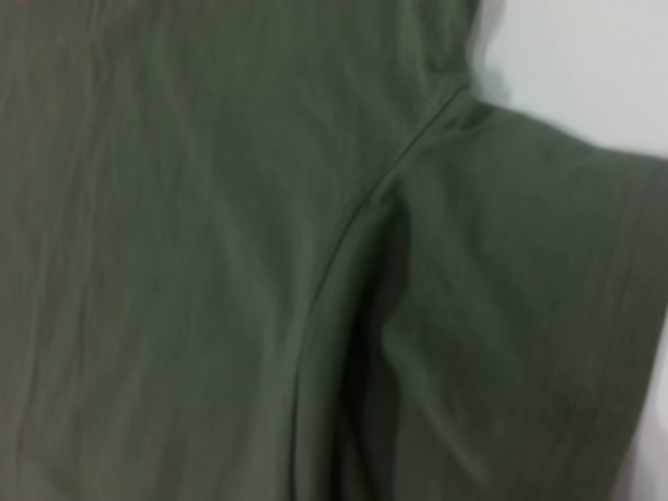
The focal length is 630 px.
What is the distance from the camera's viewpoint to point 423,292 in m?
0.24

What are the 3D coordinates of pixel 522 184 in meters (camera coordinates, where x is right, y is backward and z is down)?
(0.066, -0.230, -0.025)

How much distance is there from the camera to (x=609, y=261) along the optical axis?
0.21 meters

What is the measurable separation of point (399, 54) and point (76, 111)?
22.6cm

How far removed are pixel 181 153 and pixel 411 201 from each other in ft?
0.48

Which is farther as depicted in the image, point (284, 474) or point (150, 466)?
point (150, 466)

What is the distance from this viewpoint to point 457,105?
250 mm

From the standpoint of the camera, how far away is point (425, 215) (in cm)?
24.7

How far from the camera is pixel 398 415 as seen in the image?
0.775ft

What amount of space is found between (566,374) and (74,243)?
0.28 meters

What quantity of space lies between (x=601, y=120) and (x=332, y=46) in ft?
0.42

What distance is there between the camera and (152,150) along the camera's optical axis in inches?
13.75

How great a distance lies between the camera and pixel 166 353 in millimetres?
311

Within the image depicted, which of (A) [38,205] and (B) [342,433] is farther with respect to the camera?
(A) [38,205]

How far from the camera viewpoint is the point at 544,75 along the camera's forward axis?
0.23 m

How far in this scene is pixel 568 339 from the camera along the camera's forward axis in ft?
0.69

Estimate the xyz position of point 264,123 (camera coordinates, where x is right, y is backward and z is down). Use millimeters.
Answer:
(-37, -307, -62)

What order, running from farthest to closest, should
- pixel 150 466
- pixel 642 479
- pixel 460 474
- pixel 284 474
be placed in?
pixel 150 466 → pixel 284 474 → pixel 460 474 → pixel 642 479

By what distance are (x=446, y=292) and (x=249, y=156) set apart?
0.13m

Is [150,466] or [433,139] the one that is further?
[150,466]

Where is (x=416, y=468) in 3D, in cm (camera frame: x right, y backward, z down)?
(2.7, -22.8, 7.8)

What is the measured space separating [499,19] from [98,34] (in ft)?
0.87

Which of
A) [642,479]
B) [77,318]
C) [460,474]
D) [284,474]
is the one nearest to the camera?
[642,479]
